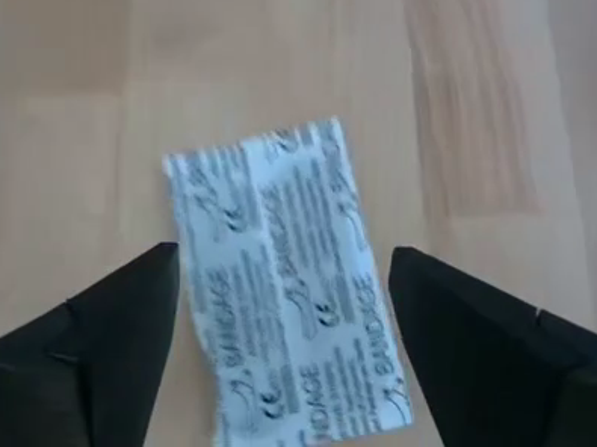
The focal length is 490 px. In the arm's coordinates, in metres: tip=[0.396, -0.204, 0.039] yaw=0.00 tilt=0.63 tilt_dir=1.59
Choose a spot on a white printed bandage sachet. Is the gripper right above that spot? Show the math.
White printed bandage sachet: pixel (292, 325)
Where the gripper would land: (274, 279)
Offset right in the picture: about 0.005 m
Offset up in the picture: about -0.014 m
Picture right, in the arm's axes = (cos(yaw), sin(yaw)) = (cos(0.00), sin(0.00)) = (1.000, 0.000)
Picture up, in the arm's axes = (-sin(yaw), cos(yaw)) = (0.000, 1.000)
Move = offset right * picture right + offset up * picture up = 0.005 * (1.000, 0.000) + (-0.014) * (0.000, 1.000) = (0.005, -0.014) m
Target = tip + move = (0.396, -0.204) + (0.005, -0.014) = (0.401, -0.218) m
Length of the move = sqrt(0.005^2 + (-0.014)^2) = 0.015 m
Lined up (within 0.02 m)? 0.015 < 0.02, so yes
